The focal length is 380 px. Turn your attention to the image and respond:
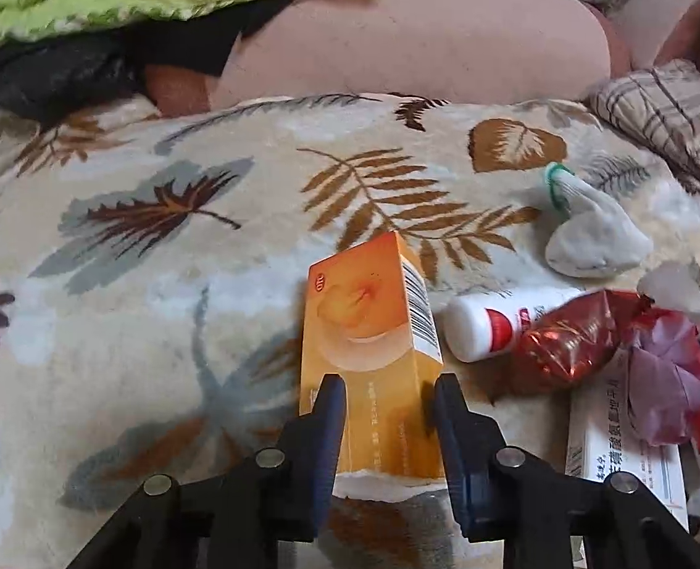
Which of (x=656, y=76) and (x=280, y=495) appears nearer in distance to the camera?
(x=280, y=495)

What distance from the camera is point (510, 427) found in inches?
5.63

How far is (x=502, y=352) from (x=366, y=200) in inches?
5.42

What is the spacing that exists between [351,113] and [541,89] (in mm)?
320

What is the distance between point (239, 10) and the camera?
342 millimetres

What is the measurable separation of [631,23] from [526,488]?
2.816ft

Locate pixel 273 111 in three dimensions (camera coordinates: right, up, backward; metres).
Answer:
(-0.082, 0.176, -0.356)

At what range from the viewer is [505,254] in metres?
0.212

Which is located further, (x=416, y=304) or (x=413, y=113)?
(x=413, y=113)

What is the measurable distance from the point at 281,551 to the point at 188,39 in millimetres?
479

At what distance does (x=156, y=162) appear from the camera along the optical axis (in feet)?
0.935

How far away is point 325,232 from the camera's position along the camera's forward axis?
221mm

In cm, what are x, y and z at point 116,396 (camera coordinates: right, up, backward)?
(-10.3, -4.8, -13.8)

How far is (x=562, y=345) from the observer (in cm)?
12.8

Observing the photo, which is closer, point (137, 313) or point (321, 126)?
point (137, 313)

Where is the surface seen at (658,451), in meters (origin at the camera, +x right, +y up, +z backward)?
(0.119, -0.067, -0.101)

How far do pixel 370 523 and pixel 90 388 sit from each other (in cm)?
13.3

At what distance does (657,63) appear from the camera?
0.437 metres

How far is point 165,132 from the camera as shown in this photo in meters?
0.334

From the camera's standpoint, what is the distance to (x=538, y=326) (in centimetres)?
13.6

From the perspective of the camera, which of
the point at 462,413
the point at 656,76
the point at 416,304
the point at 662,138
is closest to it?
the point at 462,413

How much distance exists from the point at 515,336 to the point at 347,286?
7.5cm

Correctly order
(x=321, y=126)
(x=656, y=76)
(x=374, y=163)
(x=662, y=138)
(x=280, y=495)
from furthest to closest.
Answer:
(x=656, y=76) → (x=662, y=138) → (x=321, y=126) → (x=374, y=163) → (x=280, y=495)
